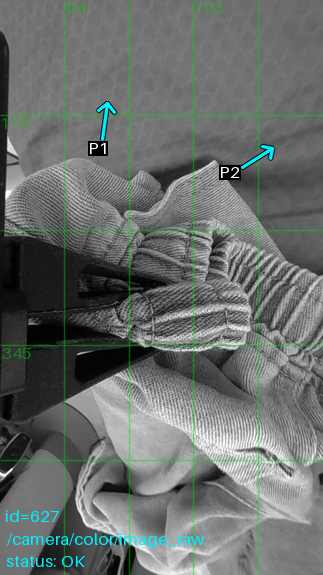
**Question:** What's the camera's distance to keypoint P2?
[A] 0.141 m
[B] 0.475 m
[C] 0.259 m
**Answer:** [A]

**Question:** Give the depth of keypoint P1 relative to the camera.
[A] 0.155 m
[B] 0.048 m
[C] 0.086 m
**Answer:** [A]

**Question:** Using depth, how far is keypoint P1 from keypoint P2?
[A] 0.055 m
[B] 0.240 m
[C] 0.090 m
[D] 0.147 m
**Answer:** [C]

